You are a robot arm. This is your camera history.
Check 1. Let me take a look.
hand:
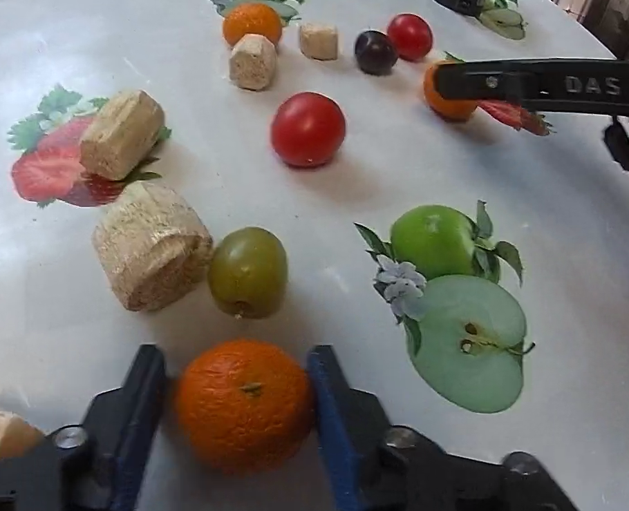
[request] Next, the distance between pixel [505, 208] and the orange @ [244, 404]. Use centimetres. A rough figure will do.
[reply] 17 cm
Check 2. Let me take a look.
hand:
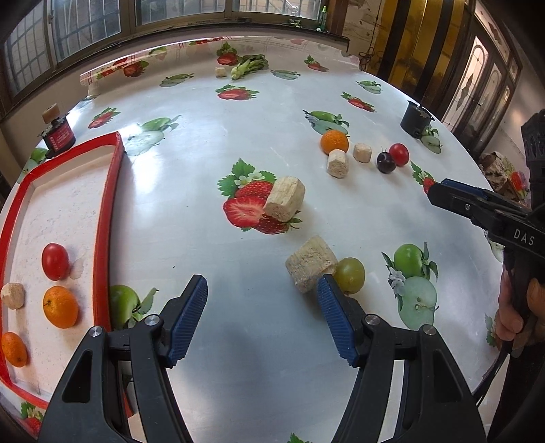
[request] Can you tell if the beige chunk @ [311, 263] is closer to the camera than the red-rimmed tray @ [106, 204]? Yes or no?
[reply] yes
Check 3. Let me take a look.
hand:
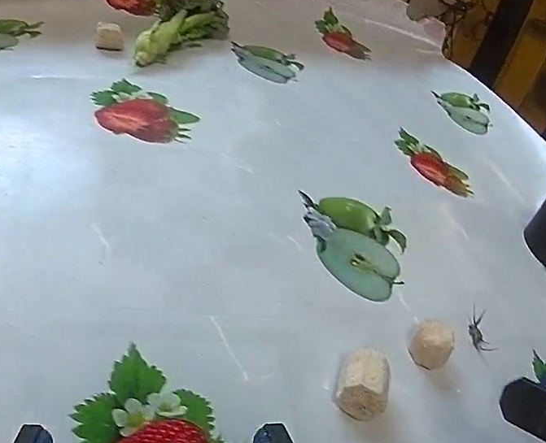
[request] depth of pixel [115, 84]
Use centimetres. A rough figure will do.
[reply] 38 cm
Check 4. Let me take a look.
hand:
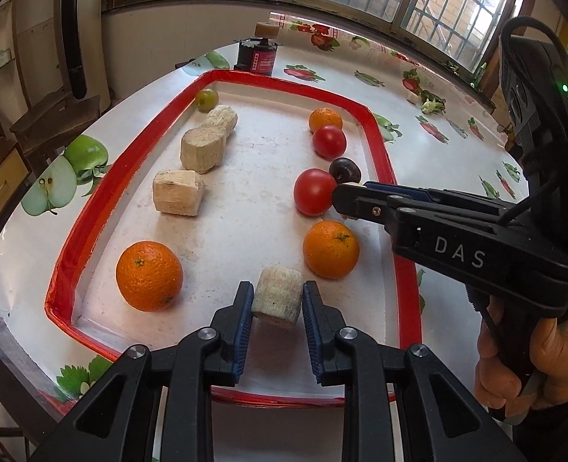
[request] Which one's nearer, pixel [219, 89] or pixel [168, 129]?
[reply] pixel [168, 129]
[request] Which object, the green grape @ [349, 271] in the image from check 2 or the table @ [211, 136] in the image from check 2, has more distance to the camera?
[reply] the table
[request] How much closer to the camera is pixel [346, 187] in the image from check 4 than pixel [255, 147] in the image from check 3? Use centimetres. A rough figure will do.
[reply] 22 cm
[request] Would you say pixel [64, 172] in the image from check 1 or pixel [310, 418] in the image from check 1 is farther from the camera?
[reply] pixel [64, 172] in the image from check 1
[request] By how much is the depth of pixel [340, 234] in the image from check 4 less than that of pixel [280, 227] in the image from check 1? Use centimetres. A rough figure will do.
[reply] 3 cm
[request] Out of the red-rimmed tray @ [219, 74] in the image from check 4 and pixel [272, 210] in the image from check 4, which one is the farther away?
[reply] the red-rimmed tray @ [219, 74] in the image from check 4
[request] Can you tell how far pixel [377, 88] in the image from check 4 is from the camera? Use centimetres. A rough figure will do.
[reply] 42 cm
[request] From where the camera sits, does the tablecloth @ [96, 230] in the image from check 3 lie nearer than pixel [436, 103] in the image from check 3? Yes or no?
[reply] yes
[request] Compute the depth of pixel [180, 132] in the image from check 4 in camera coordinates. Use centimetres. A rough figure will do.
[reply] 20 cm
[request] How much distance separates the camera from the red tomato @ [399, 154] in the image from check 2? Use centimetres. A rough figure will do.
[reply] 24 cm
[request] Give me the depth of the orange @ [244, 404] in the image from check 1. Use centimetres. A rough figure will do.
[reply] 10 cm
